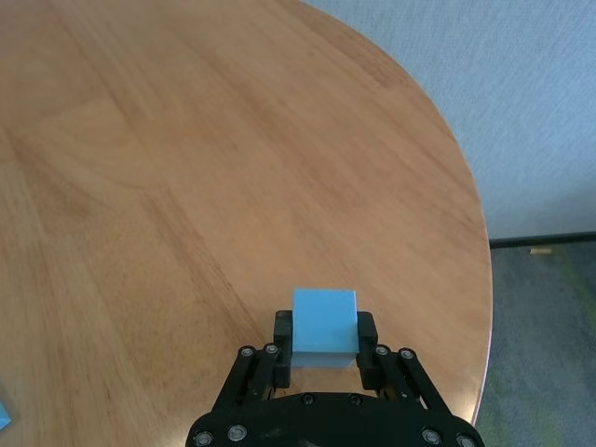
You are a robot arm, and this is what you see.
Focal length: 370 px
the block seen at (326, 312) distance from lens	16.6 centimeters
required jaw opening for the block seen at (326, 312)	2.8 centimeters
